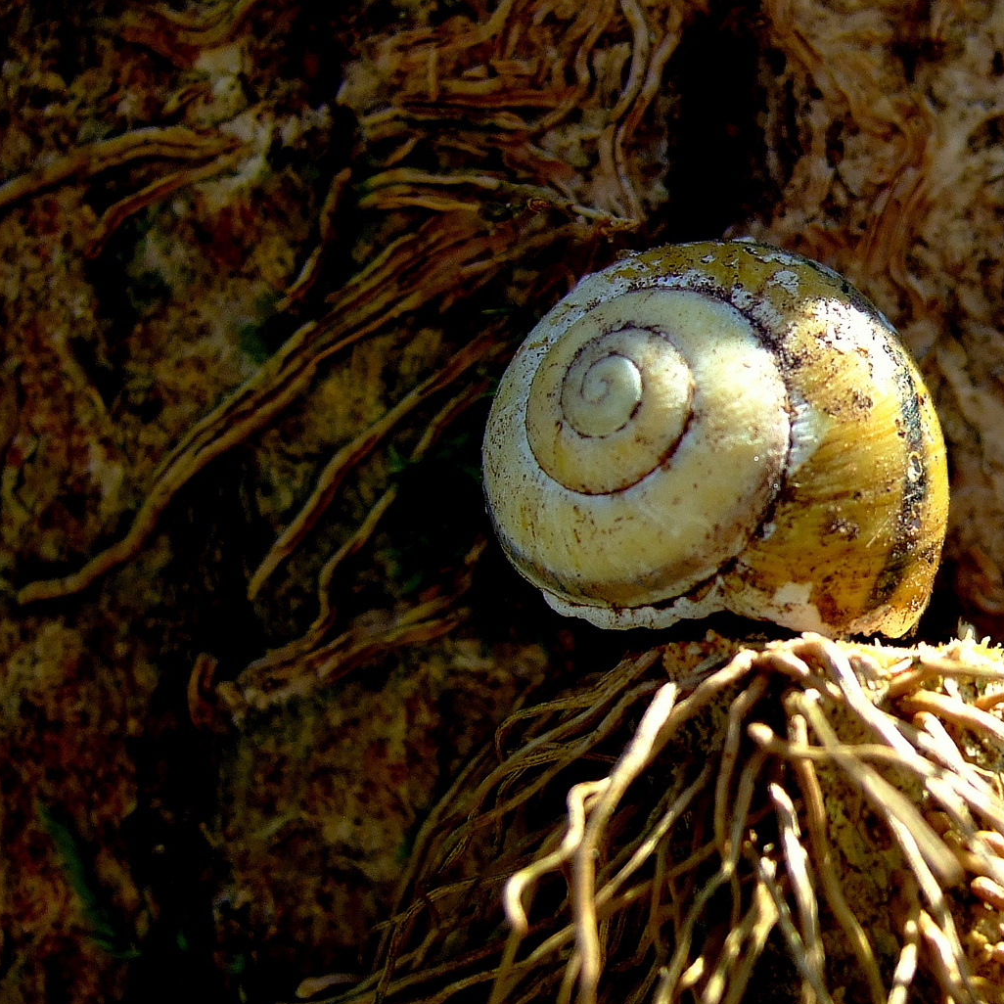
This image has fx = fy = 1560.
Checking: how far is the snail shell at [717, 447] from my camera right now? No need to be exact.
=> The camera is 3 inches from the snail shell at [717, 447].
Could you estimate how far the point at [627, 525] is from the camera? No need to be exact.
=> About 3 inches from the camera.
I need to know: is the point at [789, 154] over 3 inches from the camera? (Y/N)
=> Y
